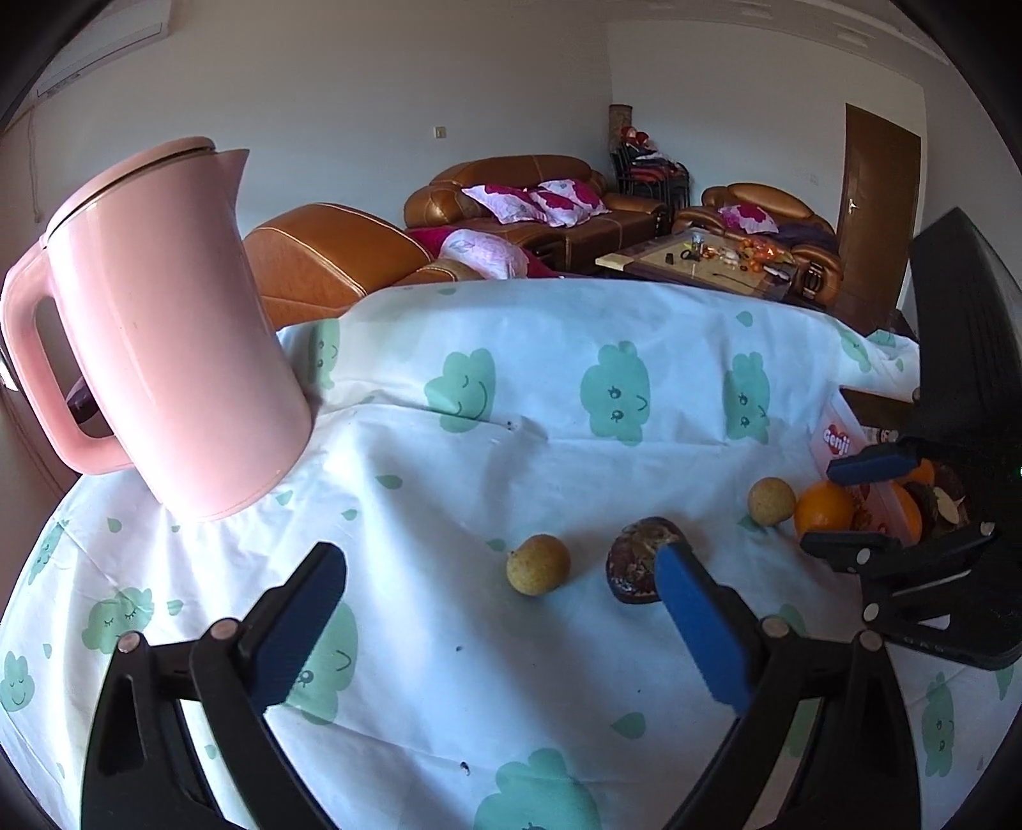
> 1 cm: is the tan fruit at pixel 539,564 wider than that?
Yes.
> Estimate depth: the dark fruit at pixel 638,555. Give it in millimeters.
About 147 mm.
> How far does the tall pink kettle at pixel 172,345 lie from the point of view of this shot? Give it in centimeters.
About 14.5 cm.
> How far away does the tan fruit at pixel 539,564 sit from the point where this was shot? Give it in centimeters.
About 14.9 cm.
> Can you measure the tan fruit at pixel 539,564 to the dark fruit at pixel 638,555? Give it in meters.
About 0.041 m.
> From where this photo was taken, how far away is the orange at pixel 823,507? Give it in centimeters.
About 14.4 cm.
